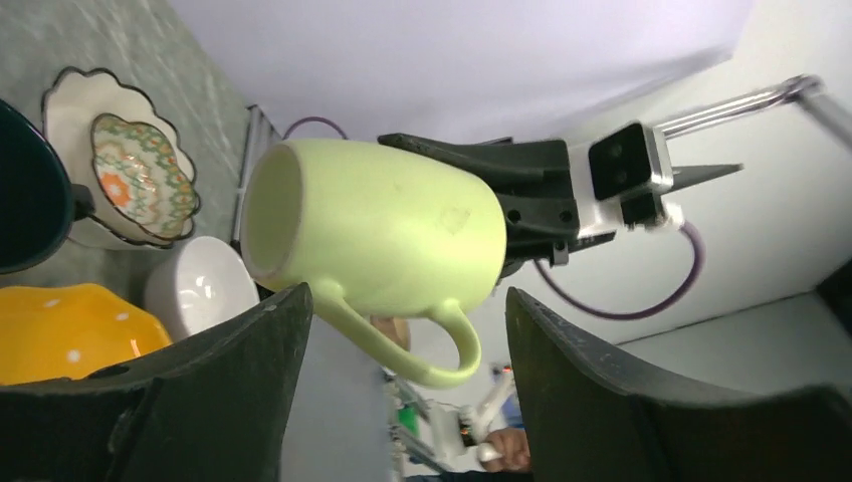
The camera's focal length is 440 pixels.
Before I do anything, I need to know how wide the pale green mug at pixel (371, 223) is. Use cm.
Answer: 8.1 cm.
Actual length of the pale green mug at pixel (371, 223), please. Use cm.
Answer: 11.4 cm.
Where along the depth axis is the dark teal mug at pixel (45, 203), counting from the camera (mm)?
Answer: 216 mm.
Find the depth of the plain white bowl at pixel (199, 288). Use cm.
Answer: 40.4 cm.
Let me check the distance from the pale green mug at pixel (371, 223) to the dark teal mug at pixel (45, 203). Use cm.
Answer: 18.0 cm.
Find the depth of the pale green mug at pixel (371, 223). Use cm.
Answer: 16.2 cm.
